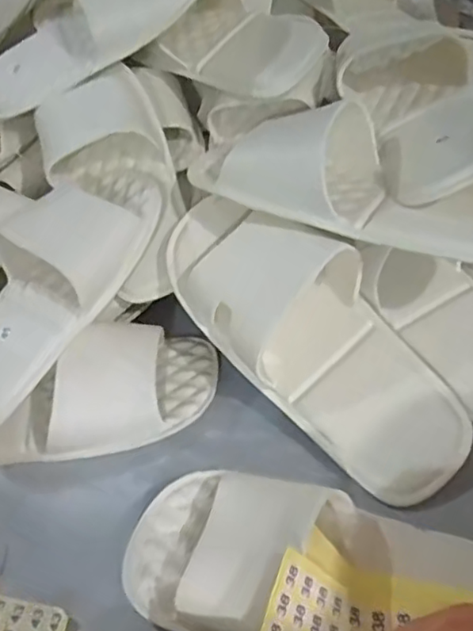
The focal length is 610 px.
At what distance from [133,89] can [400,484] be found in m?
0.393

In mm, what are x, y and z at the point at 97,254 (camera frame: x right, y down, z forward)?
(-101, -45, 453)

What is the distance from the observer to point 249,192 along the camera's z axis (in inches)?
17.47

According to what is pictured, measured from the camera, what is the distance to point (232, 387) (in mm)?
482

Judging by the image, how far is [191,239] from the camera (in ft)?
1.611

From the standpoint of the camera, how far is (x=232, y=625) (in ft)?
1.108

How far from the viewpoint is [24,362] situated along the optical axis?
45.0 centimetres

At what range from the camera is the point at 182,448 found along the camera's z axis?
1.483 feet

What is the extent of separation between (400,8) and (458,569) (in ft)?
1.945

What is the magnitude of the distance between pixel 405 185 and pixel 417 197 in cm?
1.5

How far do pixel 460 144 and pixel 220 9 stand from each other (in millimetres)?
310

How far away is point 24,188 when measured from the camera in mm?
553

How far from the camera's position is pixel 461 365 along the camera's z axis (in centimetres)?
43.3

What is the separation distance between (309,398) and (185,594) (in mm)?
151

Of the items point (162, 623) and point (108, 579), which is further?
point (108, 579)

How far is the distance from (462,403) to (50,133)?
39.5 cm

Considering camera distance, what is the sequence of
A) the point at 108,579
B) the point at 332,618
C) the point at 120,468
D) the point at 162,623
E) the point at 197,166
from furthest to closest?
the point at 197,166 → the point at 120,468 → the point at 108,579 → the point at 162,623 → the point at 332,618

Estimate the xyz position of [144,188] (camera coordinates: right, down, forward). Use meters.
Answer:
(-0.073, -0.103, 0.493)

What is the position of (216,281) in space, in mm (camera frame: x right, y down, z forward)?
(-15, -26, 467)

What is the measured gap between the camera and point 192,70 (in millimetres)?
568

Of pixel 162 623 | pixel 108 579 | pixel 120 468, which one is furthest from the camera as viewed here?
pixel 120 468

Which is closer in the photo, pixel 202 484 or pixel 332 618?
pixel 332 618

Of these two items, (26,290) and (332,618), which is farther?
(26,290)
